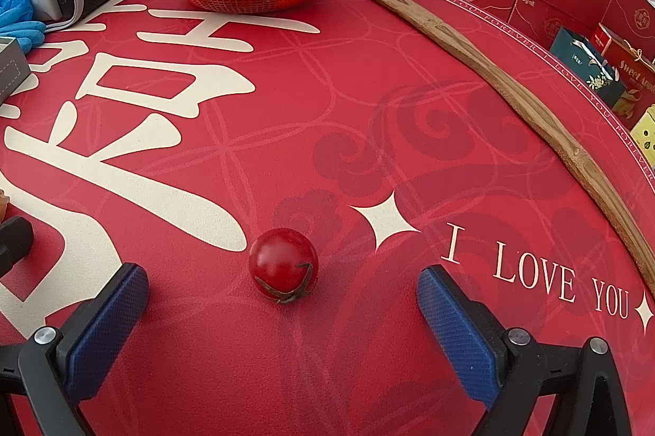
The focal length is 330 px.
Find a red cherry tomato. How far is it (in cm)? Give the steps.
Position in the image: (283, 259)
Edge pixels: (268, 231), (299, 296)
Apparent span = √((299 − 268)² + (296 − 231)²) = 72 px
True span ≈ 2.4 cm
Distance = focal length × true span / apparent span = 330 × 2.4 / 72 = 11.0 cm
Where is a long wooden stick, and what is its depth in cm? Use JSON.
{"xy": [444, 36], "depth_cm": 21.2}
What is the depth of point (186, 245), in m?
0.12
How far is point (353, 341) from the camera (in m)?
0.10
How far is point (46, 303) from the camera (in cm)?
10.3
